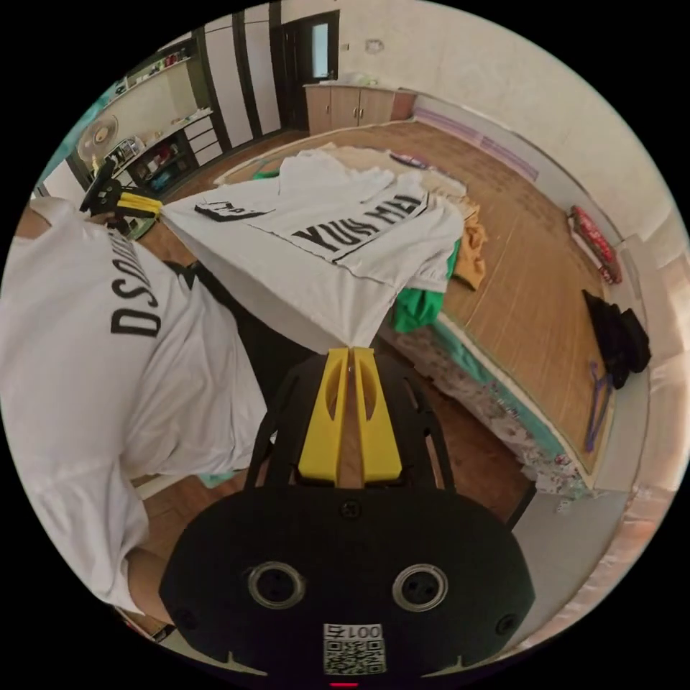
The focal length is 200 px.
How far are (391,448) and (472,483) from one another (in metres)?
1.18

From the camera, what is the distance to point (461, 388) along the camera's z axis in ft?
1.87

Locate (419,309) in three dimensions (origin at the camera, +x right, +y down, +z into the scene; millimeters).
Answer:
(173, -95, 459)

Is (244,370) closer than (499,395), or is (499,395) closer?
(244,370)

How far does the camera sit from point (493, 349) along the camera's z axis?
1.501ft

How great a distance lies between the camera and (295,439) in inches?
2.62

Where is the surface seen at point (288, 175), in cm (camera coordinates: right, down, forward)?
(-17.2, -51.0, 44.6)

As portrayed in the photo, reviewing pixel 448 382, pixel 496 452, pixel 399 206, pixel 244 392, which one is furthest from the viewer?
pixel 496 452

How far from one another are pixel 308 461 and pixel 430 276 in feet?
1.57

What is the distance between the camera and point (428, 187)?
0.51 m

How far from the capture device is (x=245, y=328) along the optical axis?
0.33m

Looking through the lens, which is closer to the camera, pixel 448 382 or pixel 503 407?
pixel 503 407

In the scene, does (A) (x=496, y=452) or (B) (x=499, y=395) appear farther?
(A) (x=496, y=452)

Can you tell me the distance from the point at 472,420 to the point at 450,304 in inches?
29.09

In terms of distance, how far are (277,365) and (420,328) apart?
15.43 inches

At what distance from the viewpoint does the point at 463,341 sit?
459 mm

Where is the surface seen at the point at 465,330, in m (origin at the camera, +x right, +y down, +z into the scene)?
(0.301, -0.047, 0.462)

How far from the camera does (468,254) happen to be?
483mm

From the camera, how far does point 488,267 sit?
0.54 m

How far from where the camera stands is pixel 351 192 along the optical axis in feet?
1.62

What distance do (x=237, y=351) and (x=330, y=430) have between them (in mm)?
287

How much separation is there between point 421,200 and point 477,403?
65.7 centimetres

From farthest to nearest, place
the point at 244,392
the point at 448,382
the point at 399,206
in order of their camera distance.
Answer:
the point at 448,382, the point at 399,206, the point at 244,392
